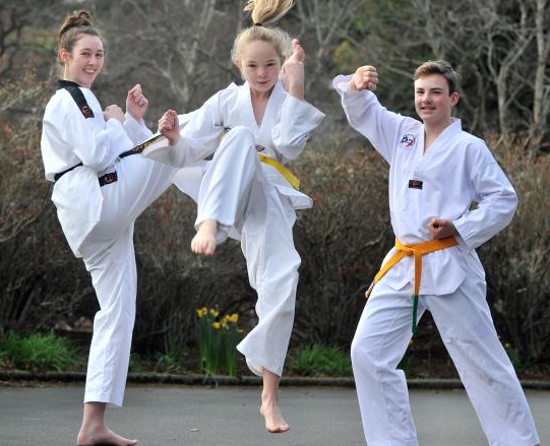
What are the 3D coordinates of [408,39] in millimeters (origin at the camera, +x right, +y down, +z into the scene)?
(2919, -4033, 26466)

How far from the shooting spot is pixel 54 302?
428 inches

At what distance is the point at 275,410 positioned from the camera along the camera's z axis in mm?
6278

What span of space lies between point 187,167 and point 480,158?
63.2 inches

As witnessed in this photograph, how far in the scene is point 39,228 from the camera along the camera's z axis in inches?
423

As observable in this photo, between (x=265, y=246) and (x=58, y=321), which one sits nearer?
(x=265, y=246)

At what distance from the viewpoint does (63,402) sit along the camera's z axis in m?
9.01

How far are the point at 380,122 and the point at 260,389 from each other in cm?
445

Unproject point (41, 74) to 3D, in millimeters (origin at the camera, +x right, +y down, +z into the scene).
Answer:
(-5829, -3700, 30062)

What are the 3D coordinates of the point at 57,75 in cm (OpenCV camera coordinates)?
(-131, -89, 727)

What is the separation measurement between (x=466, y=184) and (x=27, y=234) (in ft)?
17.7

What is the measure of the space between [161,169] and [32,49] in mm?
24764

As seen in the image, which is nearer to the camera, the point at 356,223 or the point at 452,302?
the point at 452,302

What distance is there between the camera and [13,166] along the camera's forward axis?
10663 millimetres

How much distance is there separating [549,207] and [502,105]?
1295 centimetres

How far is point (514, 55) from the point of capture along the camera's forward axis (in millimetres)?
24420

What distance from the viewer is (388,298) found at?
21.1 feet

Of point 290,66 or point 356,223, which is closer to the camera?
point 290,66

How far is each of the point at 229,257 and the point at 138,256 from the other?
2.80ft

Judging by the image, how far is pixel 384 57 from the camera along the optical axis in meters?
26.6

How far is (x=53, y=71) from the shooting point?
10.5m
